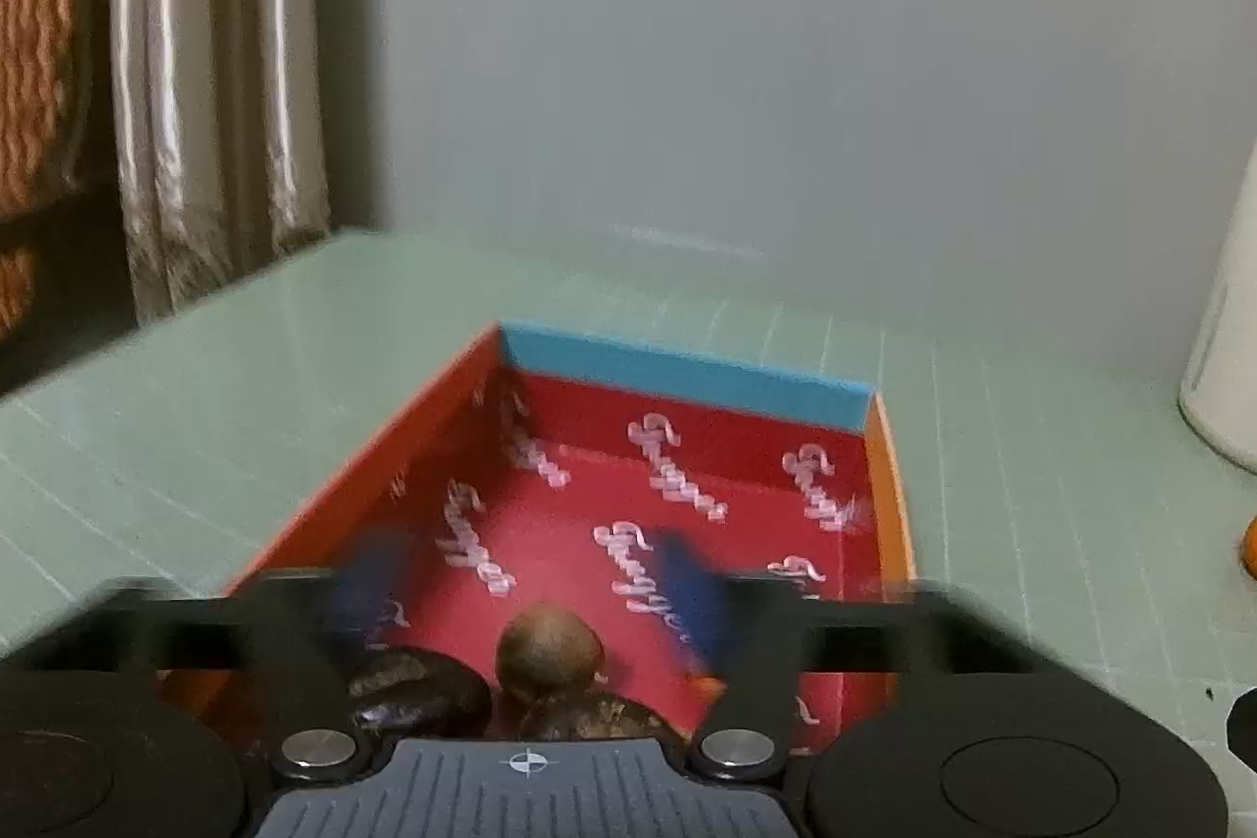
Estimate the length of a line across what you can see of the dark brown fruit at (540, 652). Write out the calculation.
Physical size ~ 3.0 cm
Opposite edges: (495, 664), (597, 637)
Size in the image = sqrt((597 - 495)**2 + (664 - 637)**2) = 106 px
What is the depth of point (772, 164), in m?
0.504
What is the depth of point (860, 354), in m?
0.423
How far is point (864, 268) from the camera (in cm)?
49.7
